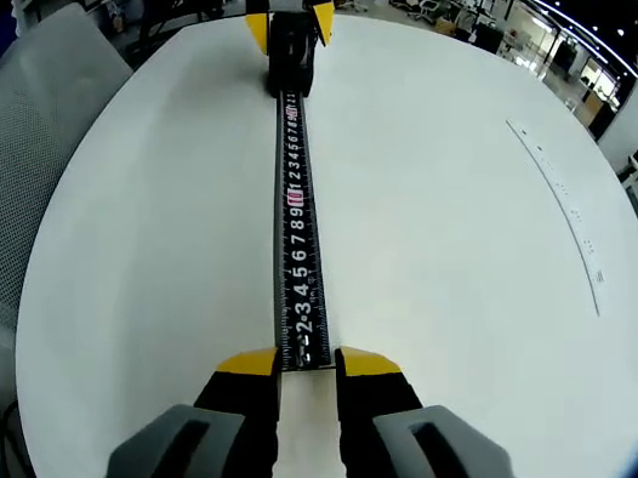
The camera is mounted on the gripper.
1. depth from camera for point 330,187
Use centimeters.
18.4 cm from the camera.
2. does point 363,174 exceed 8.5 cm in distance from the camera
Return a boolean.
True
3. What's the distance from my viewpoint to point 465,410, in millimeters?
About 117 mm from the camera.
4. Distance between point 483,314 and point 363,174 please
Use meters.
Close to 0.139 m.
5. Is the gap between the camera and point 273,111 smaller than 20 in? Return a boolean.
True
